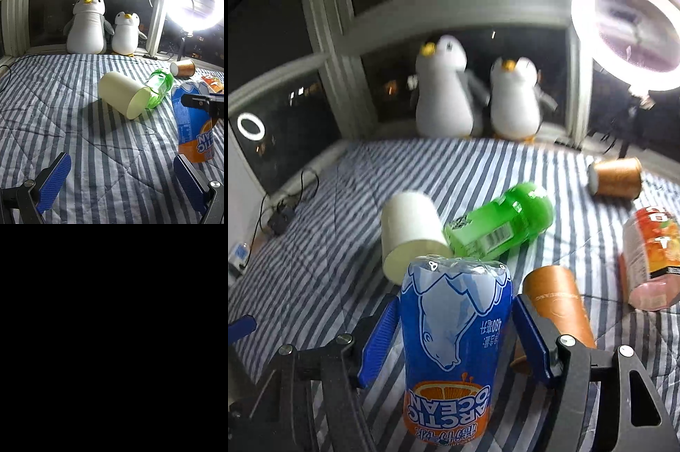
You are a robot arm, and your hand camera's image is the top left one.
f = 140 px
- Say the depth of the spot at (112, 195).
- 175 millimetres.
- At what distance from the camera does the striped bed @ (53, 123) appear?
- 265 millimetres.
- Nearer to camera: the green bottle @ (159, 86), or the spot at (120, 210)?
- The spot at (120, 210).
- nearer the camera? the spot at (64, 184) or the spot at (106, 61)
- The spot at (64, 184).
